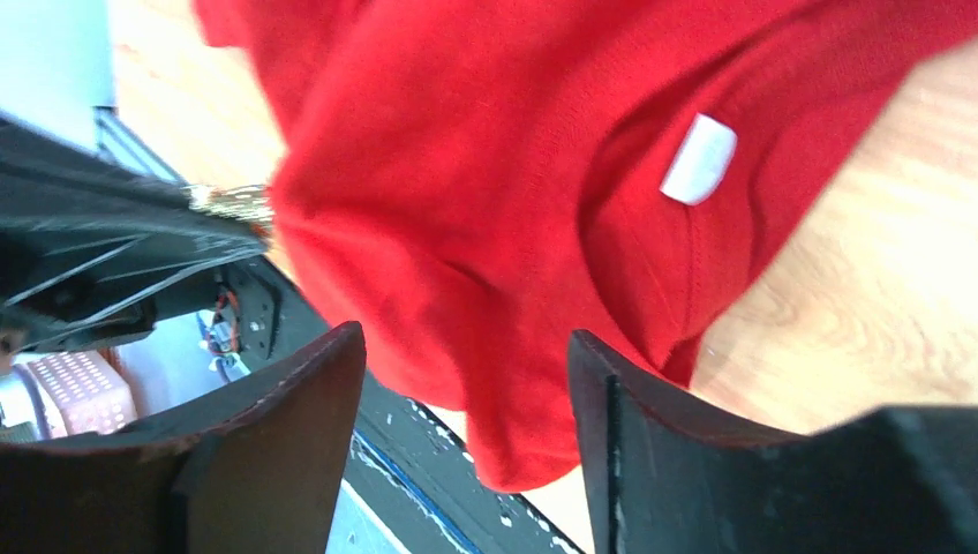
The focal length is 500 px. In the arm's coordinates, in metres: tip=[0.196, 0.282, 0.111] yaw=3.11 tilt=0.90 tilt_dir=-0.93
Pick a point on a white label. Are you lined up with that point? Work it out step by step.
White label: at (701, 162)
Going straight down, the gripper lands at: (551, 299)
Gap right in the image: about 0.047 m
Gap up in the image: about 0.050 m
Image right, in the arm's axes = (cos(yaw), sin(yaw)) = (cos(3.11), sin(3.11)) = (-1.000, 0.032)
Image up, in the arm's axes = (-sin(yaw), cos(yaw)) = (-0.032, -1.000)
Move = gap right * image right + gap up * image up = 0.047 * (-1.000, 0.032) + 0.050 * (-0.032, -1.000) = (-0.049, -0.048) m
Goal = tip + move = (0.196, 0.282) + (-0.049, -0.048) = (0.147, 0.234) m
Length of the move = sqrt((-0.049)^2 + (-0.048)^2) = 0.069 m
Lined up (within 0.02 m)? 0.069 >= 0.02, so no
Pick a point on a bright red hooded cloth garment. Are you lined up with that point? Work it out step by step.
Bright red hooded cloth garment: at (487, 120)
Going straight down, the gripper lands at: (551, 299)
Gap right in the image: about -0.016 m
Gap up in the image: about 0.065 m
Image right, in the arm's axes = (cos(yaw), sin(yaw)) = (cos(3.11), sin(3.11)) = (-1.000, 0.032)
Image up, in the arm's axes = (-sin(yaw), cos(yaw)) = (-0.032, -1.000)
Move = gap right * image right + gap up * image up = -0.016 * (-1.000, 0.032) + 0.065 * (-0.032, -1.000) = (0.014, -0.066) m
Goal = tip + move = (0.196, 0.282) + (0.014, -0.066) = (0.210, 0.216) m
Length of the move = sqrt(0.014^2 + (-0.066)^2) = 0.067 m
Lined up (within 0.02 m)? 0.067 >= 0.02, so no
